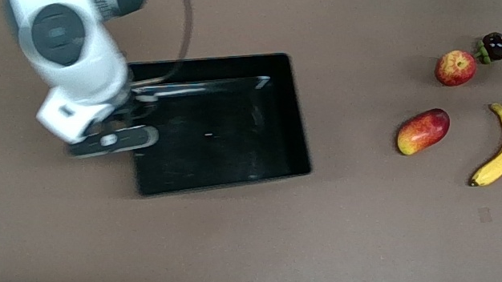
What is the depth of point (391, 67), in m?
1.149
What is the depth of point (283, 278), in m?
1.007
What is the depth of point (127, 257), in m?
1.016
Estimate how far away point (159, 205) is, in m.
1.051
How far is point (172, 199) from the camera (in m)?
1.053
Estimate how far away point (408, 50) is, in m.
1.161
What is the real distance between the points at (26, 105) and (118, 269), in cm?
40.3
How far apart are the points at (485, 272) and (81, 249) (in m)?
0.785
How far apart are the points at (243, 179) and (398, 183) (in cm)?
31.6
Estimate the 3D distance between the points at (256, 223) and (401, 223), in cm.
28.8
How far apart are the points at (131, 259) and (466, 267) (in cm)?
64.8
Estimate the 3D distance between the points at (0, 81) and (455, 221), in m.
0.996
